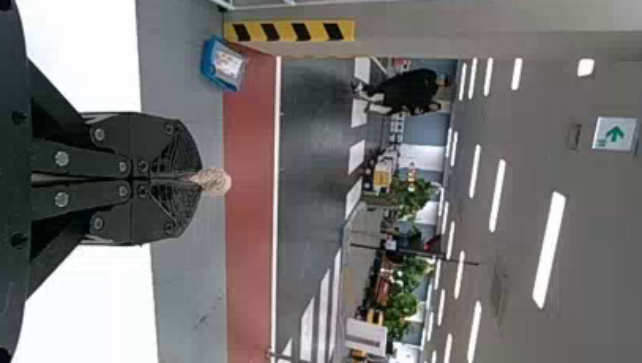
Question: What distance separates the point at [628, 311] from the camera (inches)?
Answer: 92.6

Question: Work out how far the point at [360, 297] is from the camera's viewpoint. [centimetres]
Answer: 1015.0

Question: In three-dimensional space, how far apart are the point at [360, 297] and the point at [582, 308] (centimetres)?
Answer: 770.0

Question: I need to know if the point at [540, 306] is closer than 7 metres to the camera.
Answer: Yep.

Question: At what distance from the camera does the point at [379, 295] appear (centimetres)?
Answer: 1173.8

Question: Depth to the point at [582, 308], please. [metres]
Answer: 2.896

